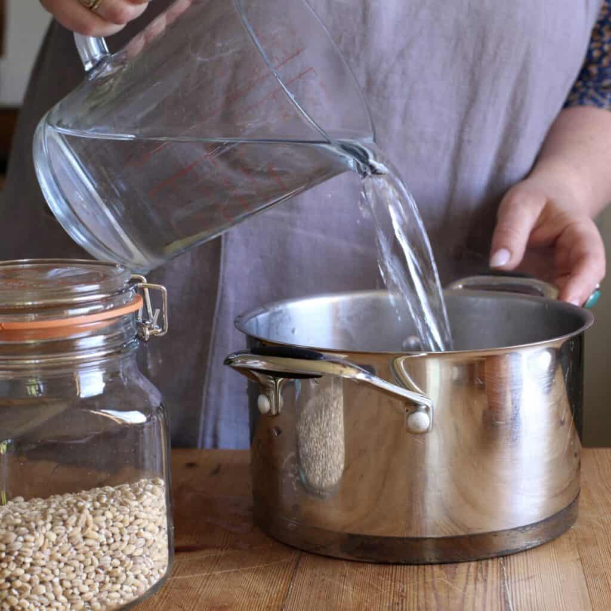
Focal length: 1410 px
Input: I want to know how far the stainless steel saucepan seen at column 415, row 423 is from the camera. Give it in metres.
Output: 0.828 metres
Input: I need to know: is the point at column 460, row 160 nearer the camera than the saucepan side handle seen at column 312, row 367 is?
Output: no
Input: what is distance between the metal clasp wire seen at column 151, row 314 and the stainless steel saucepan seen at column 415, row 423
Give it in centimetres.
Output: 17.6 centimetres
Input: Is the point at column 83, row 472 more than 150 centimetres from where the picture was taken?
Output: no
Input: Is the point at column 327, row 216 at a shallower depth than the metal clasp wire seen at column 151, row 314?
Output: no
